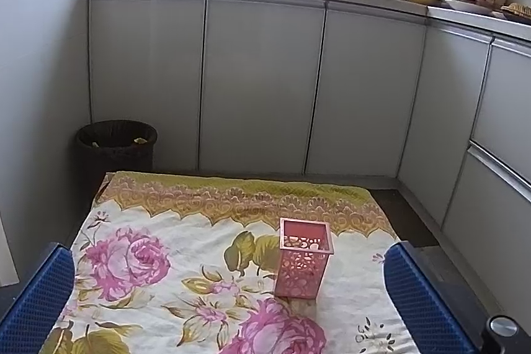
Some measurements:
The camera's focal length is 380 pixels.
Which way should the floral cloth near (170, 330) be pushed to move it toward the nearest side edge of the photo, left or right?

left

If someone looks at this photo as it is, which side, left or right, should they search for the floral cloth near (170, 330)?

left

